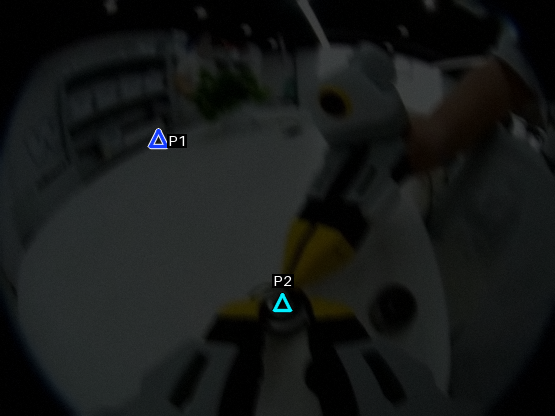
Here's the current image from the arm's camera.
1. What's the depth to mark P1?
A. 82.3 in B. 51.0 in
A
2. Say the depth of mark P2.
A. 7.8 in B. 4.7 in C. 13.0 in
B
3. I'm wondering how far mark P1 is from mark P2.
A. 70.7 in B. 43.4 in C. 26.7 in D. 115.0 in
D
